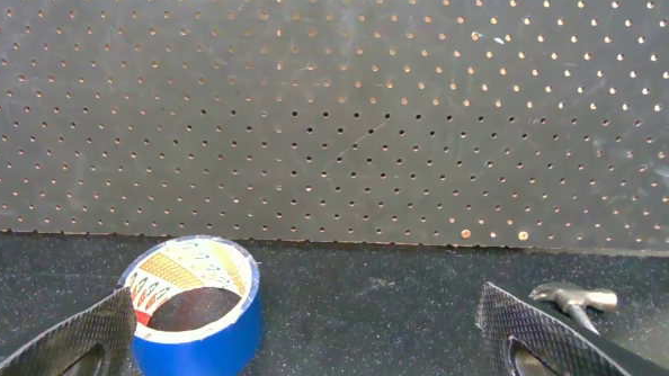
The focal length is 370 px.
In the wrist view, how should the gripper be shifted to sit in line with the hammer seen at 568,295, in centimeters? Positive means right and up.
+18.4, -12.5
Work out how much the end effector should move sideways and vertically to point at the blue tape roll seen at 212,351. Answer in centimeters. Positive means right and up.
-5.4, -10.9
Under 30cm from my fingertips to the pegboard seen at 407,107? Yes or no?
yes
How far does the hand need to go straight ahead to be even with the hammer seen at 568,295, in centimeters?
12.0
